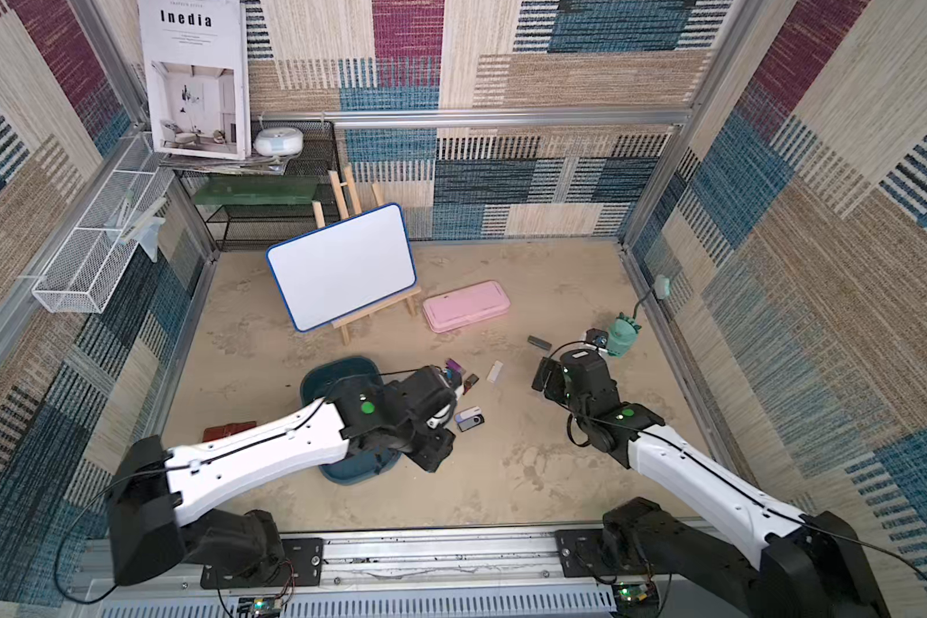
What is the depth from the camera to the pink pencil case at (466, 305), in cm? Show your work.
Edge pixels: (425, 317), (506, 293)
Real size ≈ 21.4 cm
Size in the image = √((506 - 425)² + (317 - 293)²) = 84 px
Focal length ≈ 440 px
Distance = focal length × real size / size in the image = 440 × 21.4 / 84 = 112.1 cm
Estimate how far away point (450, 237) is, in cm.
126.8
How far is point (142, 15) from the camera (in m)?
0.754
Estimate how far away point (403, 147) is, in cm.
104.3
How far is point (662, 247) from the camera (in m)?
1.121
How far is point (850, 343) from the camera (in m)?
0.652
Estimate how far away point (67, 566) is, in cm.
73.1
